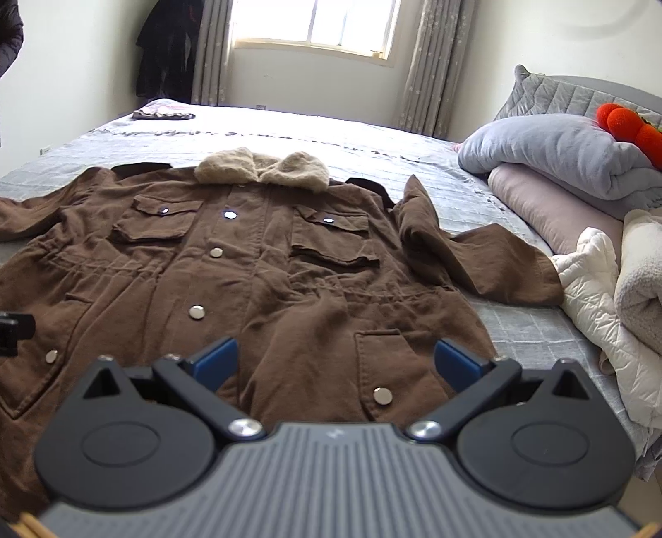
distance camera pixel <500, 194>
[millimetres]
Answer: 804
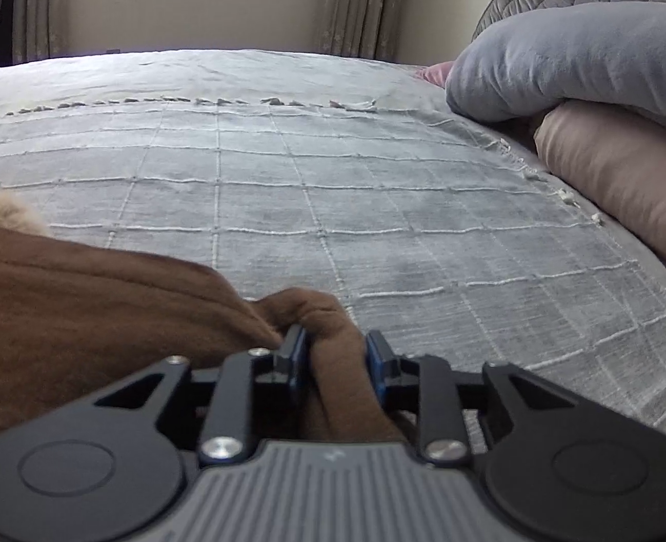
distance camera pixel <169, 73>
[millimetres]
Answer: 614
